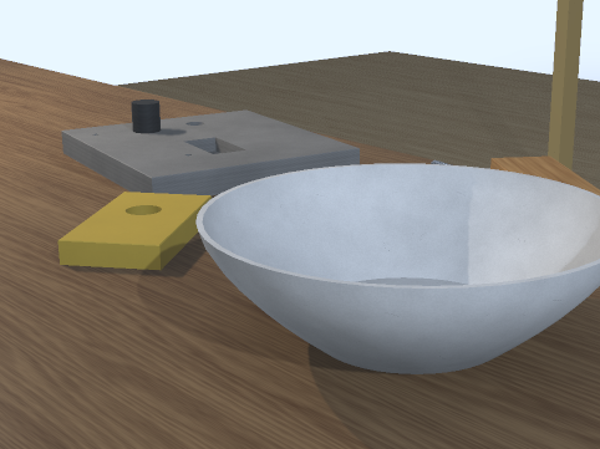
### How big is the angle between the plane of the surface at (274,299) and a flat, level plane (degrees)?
56

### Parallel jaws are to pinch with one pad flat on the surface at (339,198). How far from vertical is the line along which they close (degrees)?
56

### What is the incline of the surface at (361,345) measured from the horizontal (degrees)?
44

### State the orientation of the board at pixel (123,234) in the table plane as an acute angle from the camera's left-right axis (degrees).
79

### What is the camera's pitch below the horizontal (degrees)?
17

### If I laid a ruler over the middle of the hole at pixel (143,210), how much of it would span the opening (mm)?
22

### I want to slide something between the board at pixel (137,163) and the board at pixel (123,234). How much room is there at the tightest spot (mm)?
22

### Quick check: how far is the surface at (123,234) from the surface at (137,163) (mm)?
154

